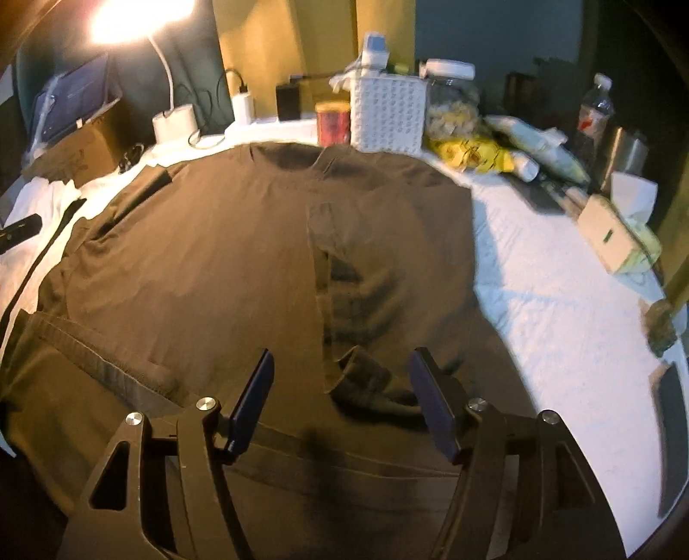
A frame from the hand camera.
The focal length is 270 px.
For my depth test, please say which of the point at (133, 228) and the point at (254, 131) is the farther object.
the point at (254, 131)
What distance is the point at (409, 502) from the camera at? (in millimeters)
87mm
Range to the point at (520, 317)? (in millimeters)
157mm
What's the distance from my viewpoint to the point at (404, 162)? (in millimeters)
273mm
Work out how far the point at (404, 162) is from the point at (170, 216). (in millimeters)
267mm
